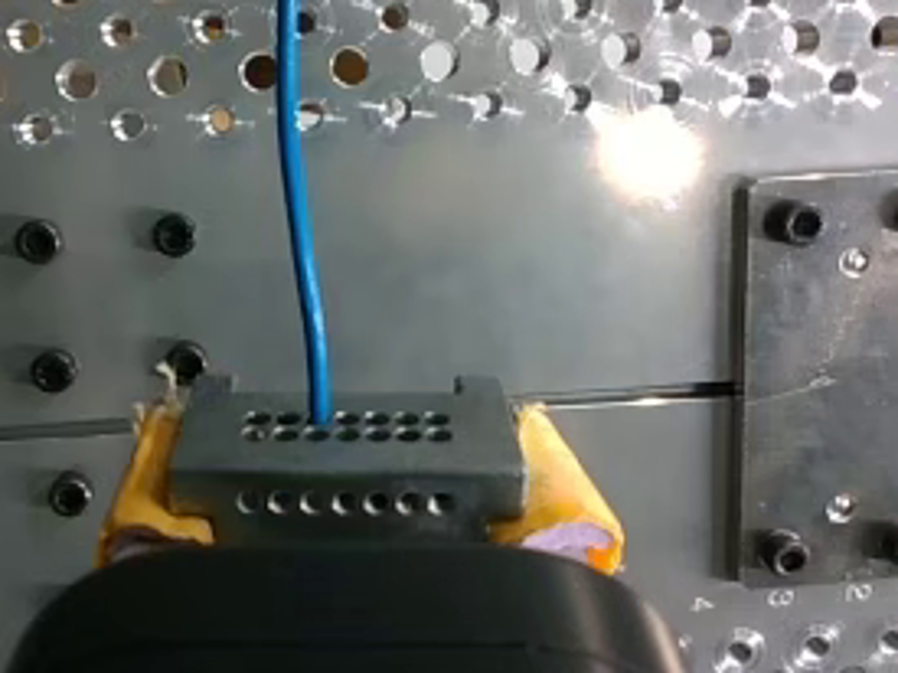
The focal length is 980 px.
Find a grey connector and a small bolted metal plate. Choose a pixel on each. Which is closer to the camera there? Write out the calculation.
Grey connector: at (354, 455), depth ≈ 11.3 cm
Small bolted metal plate: at (847, 380), depth ≈ 23.1 cm
Depths: 11.3 < 23.1
Answer: grey connector
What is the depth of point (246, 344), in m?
0.229
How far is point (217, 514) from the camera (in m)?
0.112
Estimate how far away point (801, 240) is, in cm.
22.0
